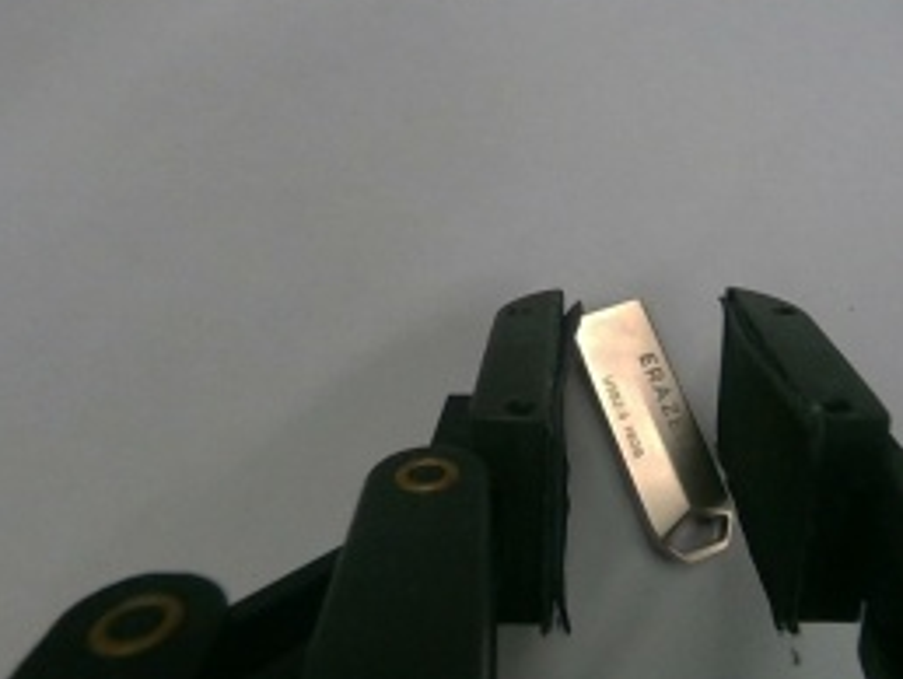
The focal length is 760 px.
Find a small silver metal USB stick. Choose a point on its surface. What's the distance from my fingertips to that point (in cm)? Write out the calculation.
Where the fingertips would meet: pixel (632, 362), depth ≈ 11.4 cm
Small silver metal USB stick: pixel (652, 425), depth ≈ 11.2 cm
Ahead = object depth - fingertip depth = 11.2 - 11.4 = -0.2 cm
Right of the fingertips ≈ 0.3 cm
Down from the fingertips ≈ 0.9 cm
Total distance = √(ahead² + right² + down²) = √((-0.2)² + 0.3² + 0.9²) = 1.0 cm
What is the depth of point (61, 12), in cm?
12.8
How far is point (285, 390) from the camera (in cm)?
10.9
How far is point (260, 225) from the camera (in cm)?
11.8
